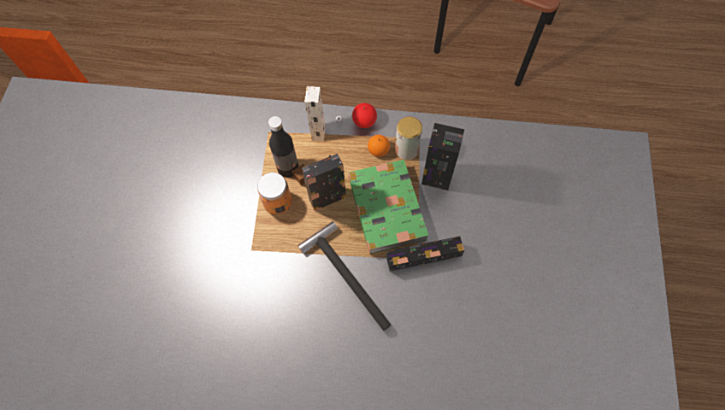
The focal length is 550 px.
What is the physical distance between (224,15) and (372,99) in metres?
0.82

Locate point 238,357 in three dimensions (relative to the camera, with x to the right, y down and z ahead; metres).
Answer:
(-0.295, 0.362, 1.310)

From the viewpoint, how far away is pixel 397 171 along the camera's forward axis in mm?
1471

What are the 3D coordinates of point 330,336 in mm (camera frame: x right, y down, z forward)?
(-77, 315, 1328)

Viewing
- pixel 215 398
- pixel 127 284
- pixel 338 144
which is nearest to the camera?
pixel 215 398

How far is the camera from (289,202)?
4.735 feet

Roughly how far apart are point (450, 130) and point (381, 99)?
1.06 meters

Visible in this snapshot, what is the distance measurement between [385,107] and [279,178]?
1040mm

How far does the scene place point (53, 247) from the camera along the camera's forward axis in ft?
4.69

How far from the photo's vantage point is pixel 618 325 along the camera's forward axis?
4.362 feet

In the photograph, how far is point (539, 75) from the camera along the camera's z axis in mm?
2381

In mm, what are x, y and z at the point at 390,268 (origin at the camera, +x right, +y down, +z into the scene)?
(69, 158, 1370)

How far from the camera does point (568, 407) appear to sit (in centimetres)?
125.5

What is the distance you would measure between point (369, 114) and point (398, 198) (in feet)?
0.84

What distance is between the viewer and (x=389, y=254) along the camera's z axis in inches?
53.66

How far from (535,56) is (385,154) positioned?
4.145ft

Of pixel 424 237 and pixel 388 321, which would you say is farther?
pixel 424 237

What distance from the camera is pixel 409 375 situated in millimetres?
1288

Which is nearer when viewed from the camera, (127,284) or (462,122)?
(127,284)

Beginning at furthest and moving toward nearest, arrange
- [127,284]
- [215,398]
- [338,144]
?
[338,144] → [127,284] → [215,398]

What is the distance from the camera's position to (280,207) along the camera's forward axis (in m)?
1.43

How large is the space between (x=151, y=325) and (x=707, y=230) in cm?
196.5
